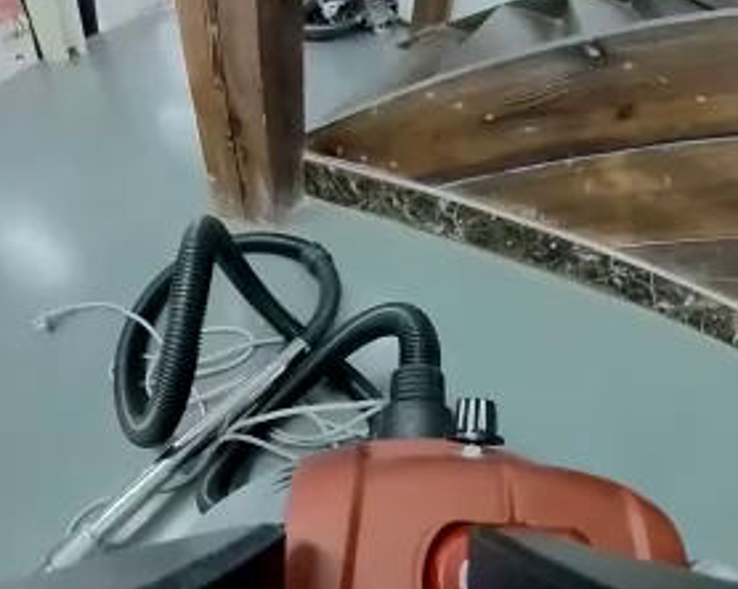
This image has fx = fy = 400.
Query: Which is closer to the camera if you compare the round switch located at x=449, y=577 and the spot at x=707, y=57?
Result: It looks like the round switch located at x=449, y=577 is nearer.
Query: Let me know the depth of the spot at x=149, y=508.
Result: Approximately 45.3 cm.
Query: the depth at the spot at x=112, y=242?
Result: I'd say 77.6 cm.
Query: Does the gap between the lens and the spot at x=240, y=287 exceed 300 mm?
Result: yes
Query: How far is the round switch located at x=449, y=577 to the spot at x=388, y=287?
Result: Roughly 65.0 cm.
